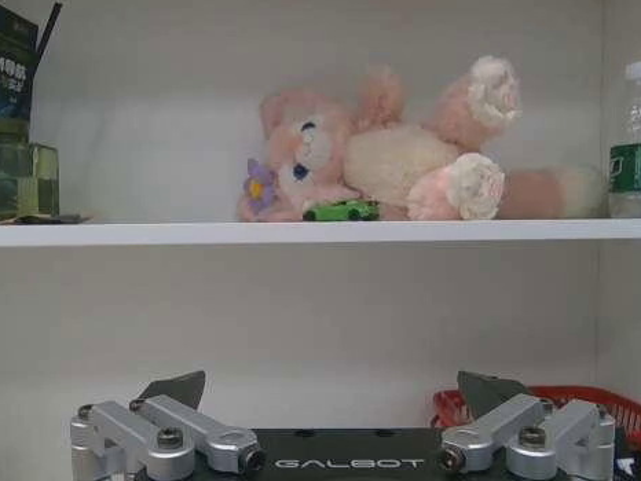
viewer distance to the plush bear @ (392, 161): 23.9 inches
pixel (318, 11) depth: 28.2 inches
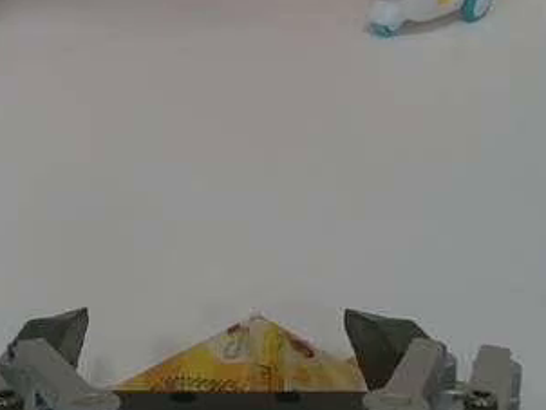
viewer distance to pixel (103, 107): 14.7 inches
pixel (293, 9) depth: 18.7 inches
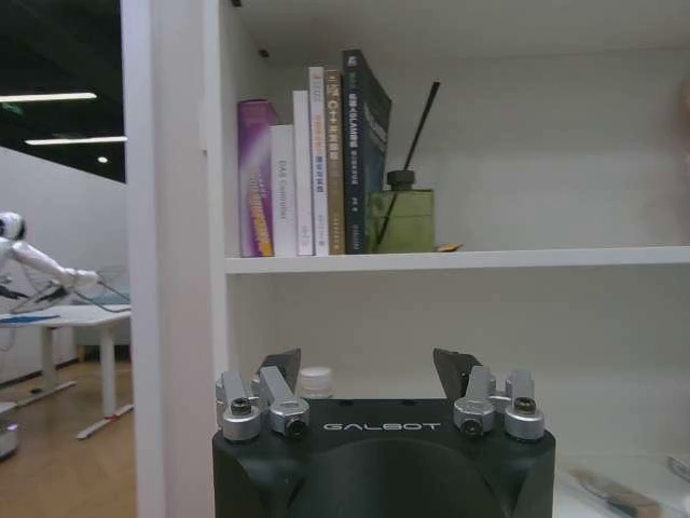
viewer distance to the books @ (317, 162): 21.0 inches
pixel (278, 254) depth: 21.4 inches
